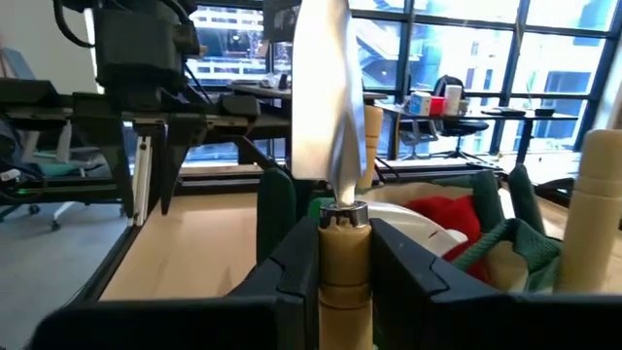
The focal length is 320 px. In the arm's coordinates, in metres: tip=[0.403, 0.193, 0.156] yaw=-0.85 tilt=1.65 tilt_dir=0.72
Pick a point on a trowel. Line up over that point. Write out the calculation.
Trowel: pixel (330, 107)
Spot straight below the gripper: (348, 228)
Gap right in the picture ≈ -0.006 m
Gap up in the picture ≈ 0.002 m
Picture right, in the arm's axes = (cos(yaw), sin(yaw)) = (cos(-0.85), sin(-0.85)) = (0.660, -0.751)
Picture up, in the arm's axes = (-sin(yaw), cos(yaw)) = (0.751, 0.660)
Move = gap right × picture right + gap up × picture up = -0.006 × (0.660, -0.751) + 0.002 × (0.751, 0.660) = (-0.002, 0.006) m
New position = tip + move = (0.403, 0.193) + (-0.002, 0.006) = (0.401, 0.199) m
Distance to move = √((-0.002)² + 0.006²) = 0.006 m
Lined up before the move (within 0.02 m)? 0.006 < 0.02, so yes
